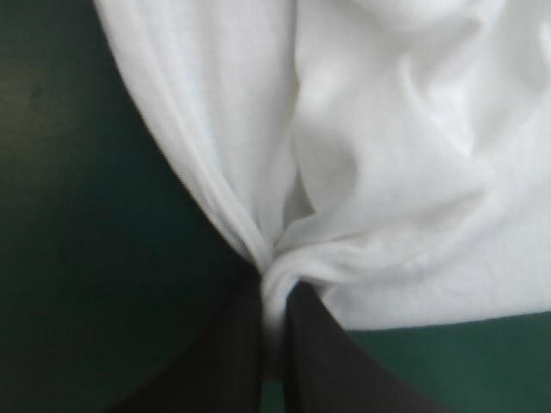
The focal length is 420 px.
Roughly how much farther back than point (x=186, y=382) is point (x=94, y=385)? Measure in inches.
About 2.0 inches

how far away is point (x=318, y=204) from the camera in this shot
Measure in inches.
About 4.2 inches

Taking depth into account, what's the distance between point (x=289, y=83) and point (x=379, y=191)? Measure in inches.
About 1.3 inches

